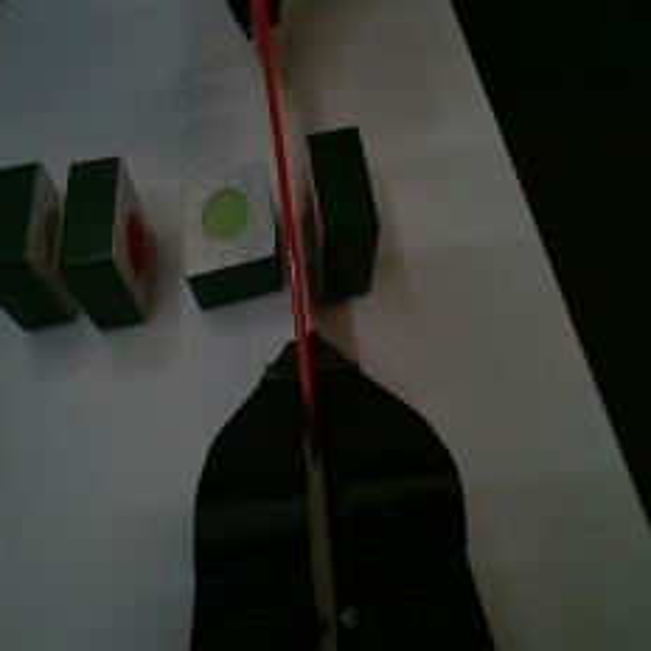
Does the width of the wide block seen at (x=228, y=217) exceed 5 centimetres?
1: No 2: Yes
Answer: 1
Distance of the wide block seen at (x=228, y=217) from the lens?
1: 9.5 centimetres 2: 15.3 centimetres
Answer: 2
